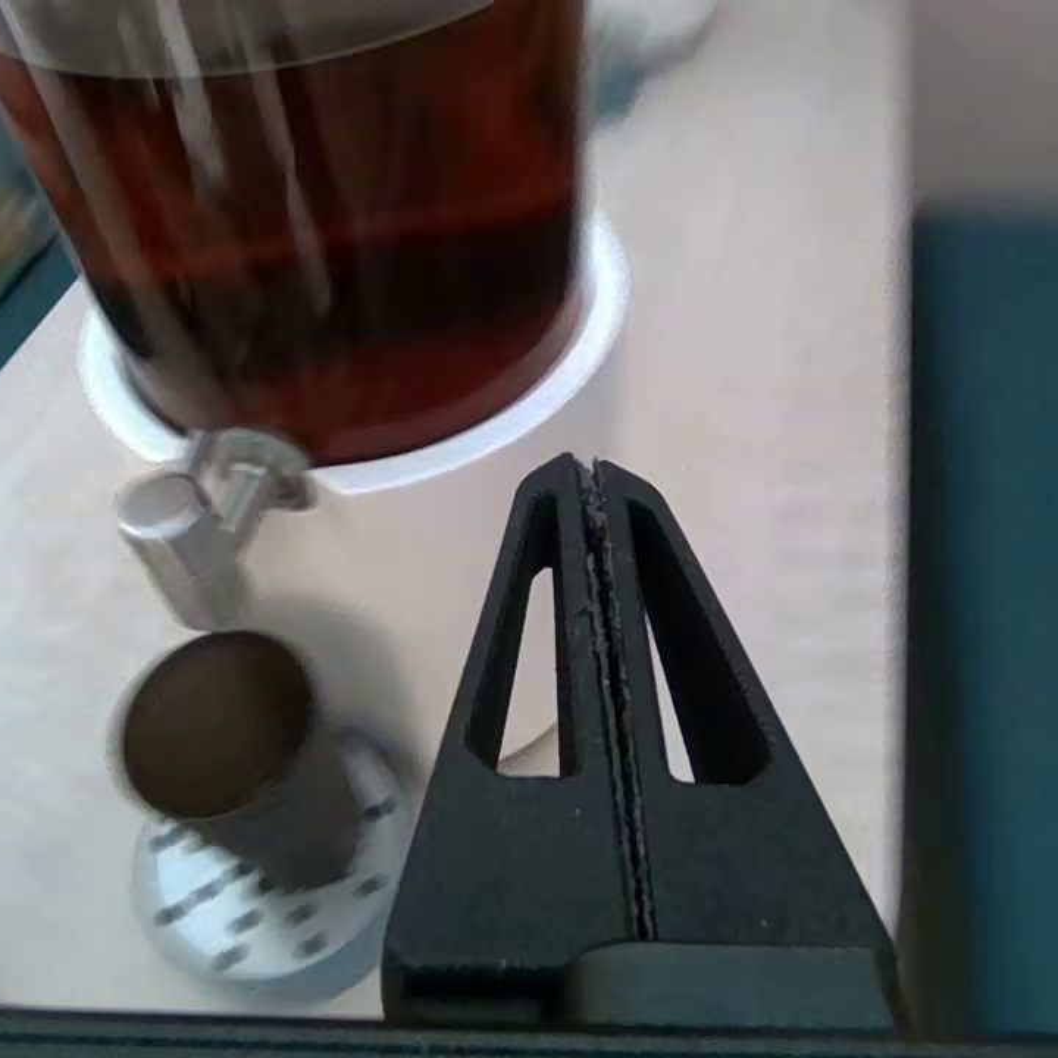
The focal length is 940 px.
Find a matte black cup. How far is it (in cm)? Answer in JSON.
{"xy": [229, 744], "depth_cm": 34.1}
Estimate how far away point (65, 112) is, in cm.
23.5
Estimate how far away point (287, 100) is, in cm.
21.3
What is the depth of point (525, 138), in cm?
24.7
